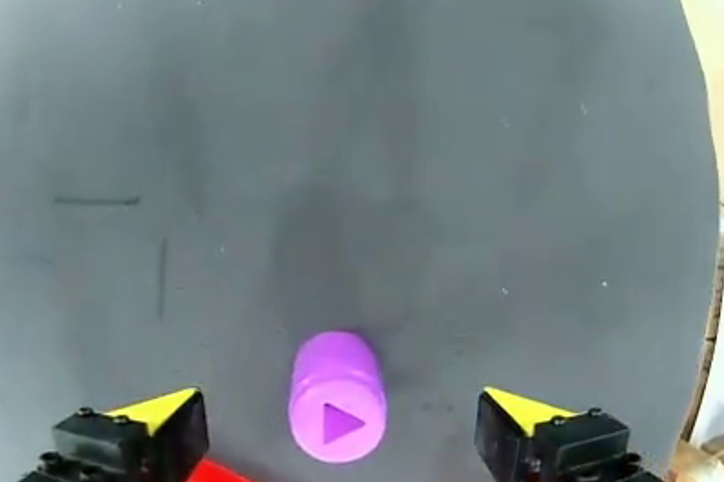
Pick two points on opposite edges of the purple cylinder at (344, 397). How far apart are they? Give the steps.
True size: about 3.0 cm
Edge pixels: (289, 397), (385, 397)
Size in the image = 385 - 289 = 96 px
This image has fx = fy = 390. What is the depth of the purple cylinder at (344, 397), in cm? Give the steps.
Depth = focal length * true size / size in the image = 390 * 3.0 / 96 = 12.2 cm
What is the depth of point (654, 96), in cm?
15.9
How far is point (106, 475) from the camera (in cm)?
5.6
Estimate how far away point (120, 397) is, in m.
0.157
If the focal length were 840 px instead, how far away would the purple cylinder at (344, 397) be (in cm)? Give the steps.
Depth = focal length * true size / size in the image = 840 * 3.0 / 96 = 26.2 cm
